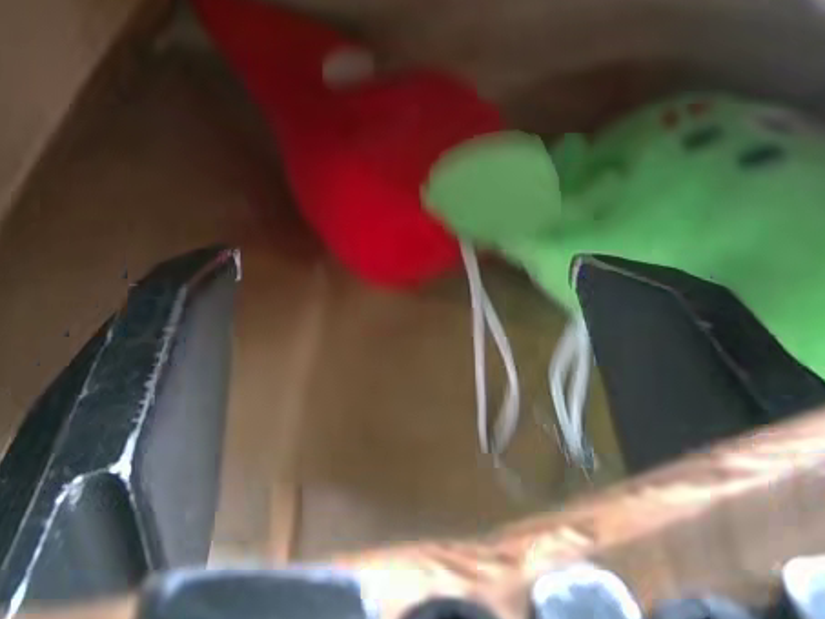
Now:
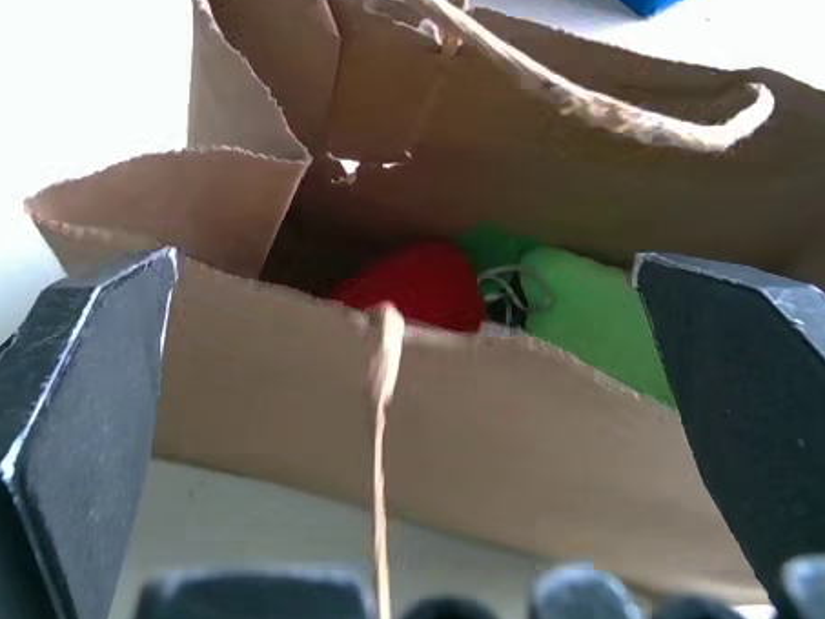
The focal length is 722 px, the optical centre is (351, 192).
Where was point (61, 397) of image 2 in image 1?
on the gripper
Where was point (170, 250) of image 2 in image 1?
on the gripper
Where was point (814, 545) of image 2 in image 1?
on the gripper
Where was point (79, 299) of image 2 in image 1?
on the gripper
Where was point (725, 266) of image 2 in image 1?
on the gripper
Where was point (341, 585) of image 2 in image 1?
on the gripper
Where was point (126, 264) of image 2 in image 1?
on the gripper
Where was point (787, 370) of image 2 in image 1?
on the gripper
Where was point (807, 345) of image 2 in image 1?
on the gripper
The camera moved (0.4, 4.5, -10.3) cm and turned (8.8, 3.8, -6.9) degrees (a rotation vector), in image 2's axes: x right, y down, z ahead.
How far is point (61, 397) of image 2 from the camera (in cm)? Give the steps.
Same point in image 1: it moves with the camera, so can't triangulate
Depth ≈ 6.4 cm
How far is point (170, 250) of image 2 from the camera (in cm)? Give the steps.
Same point in image 1: it moves with the camera, so can't triangulate
Depth ≈ 10.4 cm
